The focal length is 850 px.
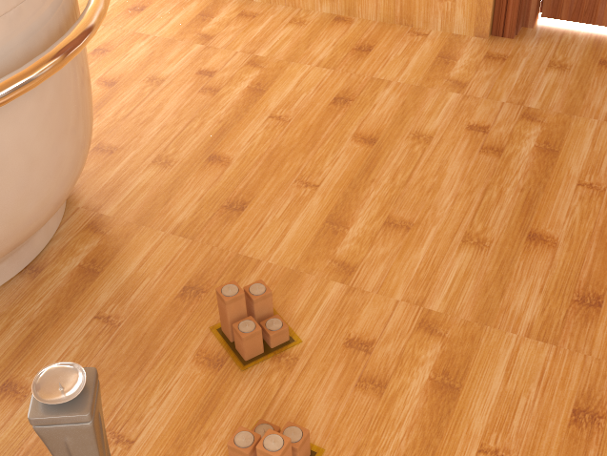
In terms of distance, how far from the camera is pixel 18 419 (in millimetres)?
1583

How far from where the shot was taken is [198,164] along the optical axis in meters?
2.19

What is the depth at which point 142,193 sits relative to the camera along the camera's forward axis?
2110mm

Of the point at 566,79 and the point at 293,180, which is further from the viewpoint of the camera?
the point at 566,79

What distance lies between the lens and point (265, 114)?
93.1 inches

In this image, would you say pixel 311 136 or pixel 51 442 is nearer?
pixel 51 442

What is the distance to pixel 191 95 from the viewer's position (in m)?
2.46

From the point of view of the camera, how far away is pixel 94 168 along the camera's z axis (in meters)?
2.20

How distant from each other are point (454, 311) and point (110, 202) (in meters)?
0.89

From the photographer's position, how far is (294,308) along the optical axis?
5.85ft

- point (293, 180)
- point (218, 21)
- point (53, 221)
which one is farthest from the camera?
point (218, 21)

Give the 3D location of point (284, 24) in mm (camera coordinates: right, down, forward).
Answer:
(-63, -662, 2771)

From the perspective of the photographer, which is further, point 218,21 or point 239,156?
point 218,21

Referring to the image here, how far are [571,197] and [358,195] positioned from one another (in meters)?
0.50

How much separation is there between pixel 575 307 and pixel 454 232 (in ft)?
1.07

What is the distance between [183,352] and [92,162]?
0.74 m

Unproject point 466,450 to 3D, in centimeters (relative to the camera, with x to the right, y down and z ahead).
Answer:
(29, 39, 150)

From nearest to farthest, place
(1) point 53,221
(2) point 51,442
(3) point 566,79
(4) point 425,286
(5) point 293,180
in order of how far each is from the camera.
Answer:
(2) point 51,442, (4) point 425,286, (1) point 53,221, (5) point 293,180, (3) point 566,79

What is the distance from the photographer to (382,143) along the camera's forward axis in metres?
2.23

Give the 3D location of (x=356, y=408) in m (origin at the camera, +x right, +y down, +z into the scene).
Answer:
(0.10, 0.34, 1.58)

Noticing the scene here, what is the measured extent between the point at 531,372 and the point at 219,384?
0.60 m

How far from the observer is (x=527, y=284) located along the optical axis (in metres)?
1.81

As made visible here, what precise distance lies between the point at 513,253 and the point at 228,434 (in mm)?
766
